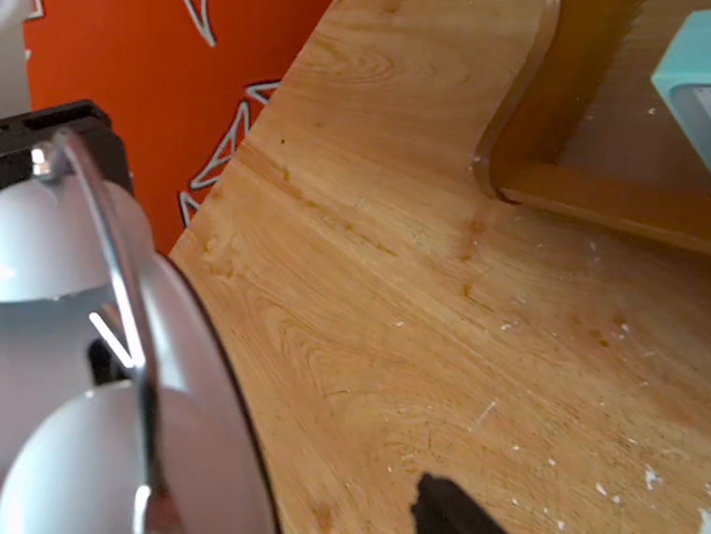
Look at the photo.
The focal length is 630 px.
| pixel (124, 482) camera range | 8.1 centimetres |
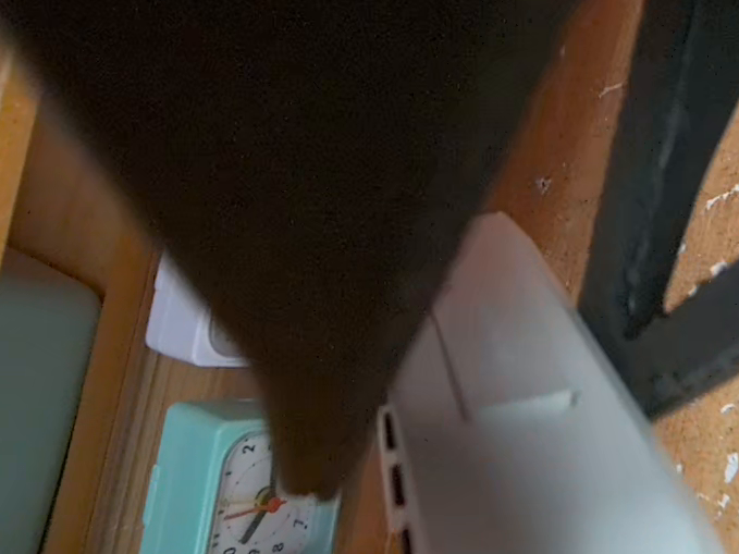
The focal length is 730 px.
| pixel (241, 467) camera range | 26.8 centimetres |
